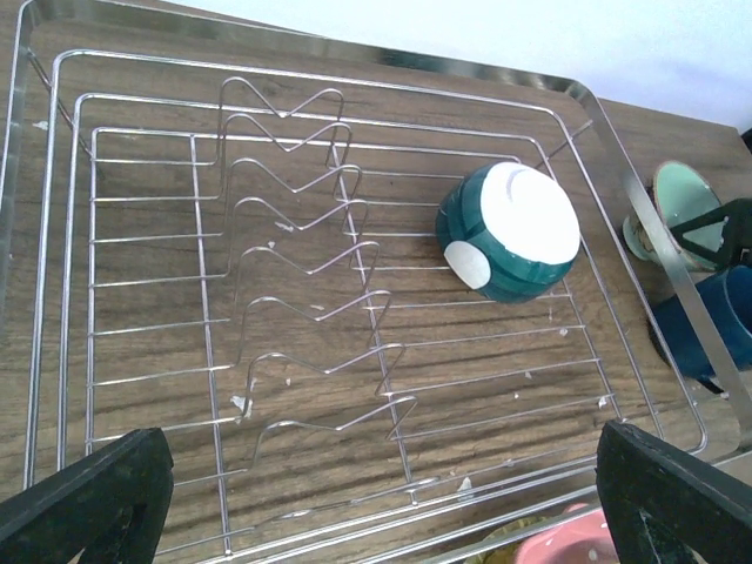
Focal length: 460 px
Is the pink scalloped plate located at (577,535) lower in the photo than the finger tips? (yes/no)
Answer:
Yes.
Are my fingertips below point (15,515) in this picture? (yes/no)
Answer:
No.
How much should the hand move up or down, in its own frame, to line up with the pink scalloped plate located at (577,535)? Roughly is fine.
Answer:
It's 20 cm down in the gripper's frame.
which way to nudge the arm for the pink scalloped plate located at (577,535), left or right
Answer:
right
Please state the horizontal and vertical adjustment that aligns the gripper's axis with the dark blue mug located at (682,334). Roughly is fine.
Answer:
Go 27 cm to the right and 14 cm down.
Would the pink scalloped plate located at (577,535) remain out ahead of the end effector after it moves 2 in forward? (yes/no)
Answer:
yes
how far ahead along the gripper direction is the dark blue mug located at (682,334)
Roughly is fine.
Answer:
29 cm along the approach axis.
